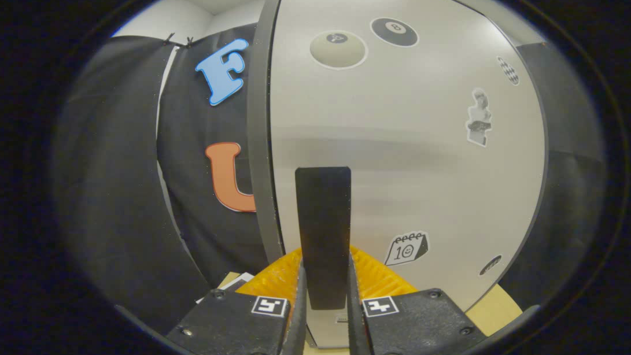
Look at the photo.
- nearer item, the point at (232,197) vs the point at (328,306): the point at (328,306)
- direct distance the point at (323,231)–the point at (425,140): 10.8 cm
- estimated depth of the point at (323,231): 11.1 cm
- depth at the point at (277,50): 11.9 cm
